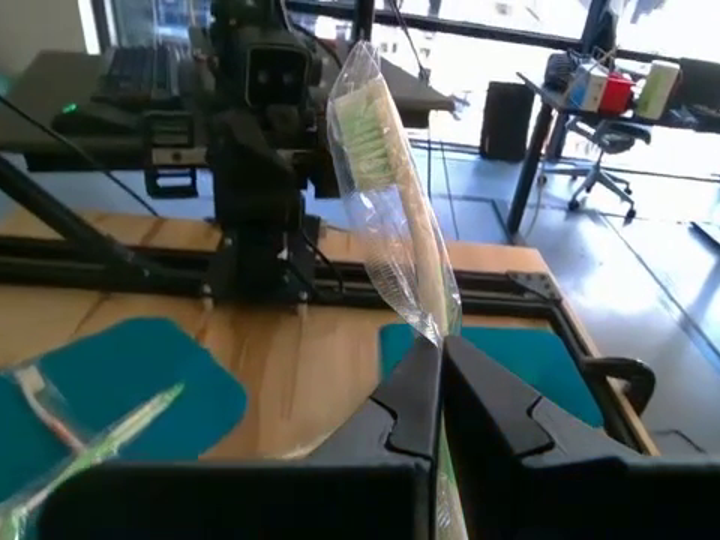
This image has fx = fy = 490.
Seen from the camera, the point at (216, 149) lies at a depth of 32.7 centimeters.
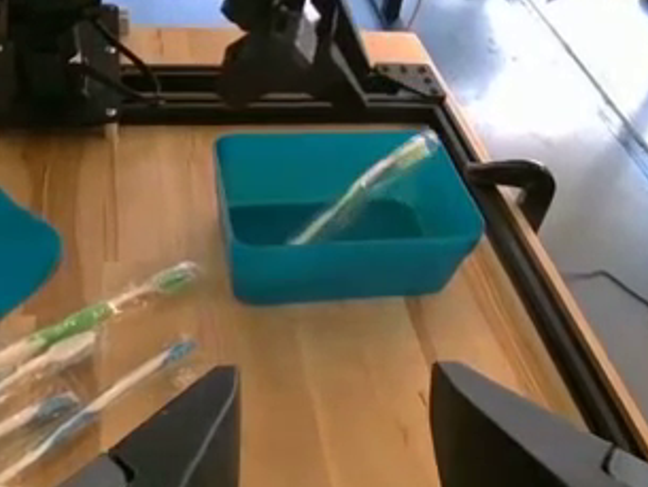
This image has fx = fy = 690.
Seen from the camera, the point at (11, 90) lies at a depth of 58.9 centimeters.
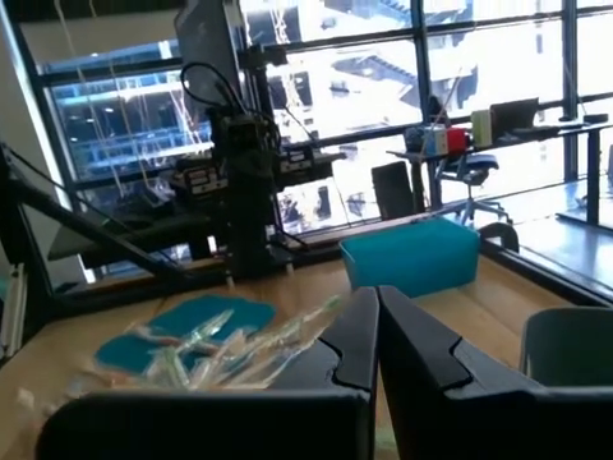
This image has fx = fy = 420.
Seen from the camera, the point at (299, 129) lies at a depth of 376.0 centimeters.
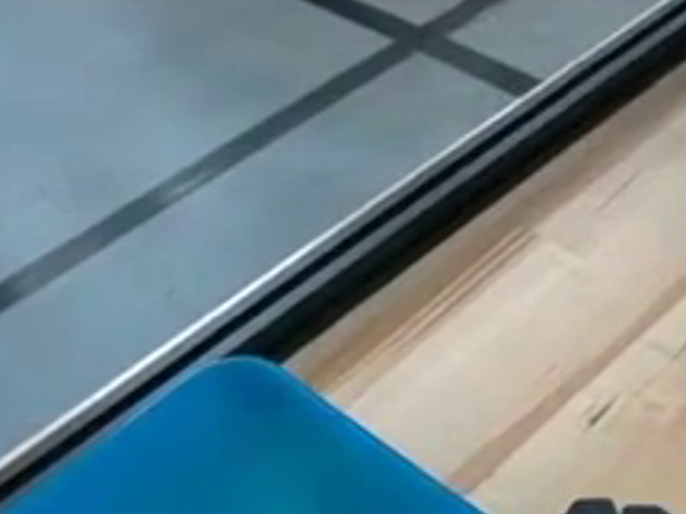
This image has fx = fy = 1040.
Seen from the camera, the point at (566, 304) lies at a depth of 38.5 centimeters.
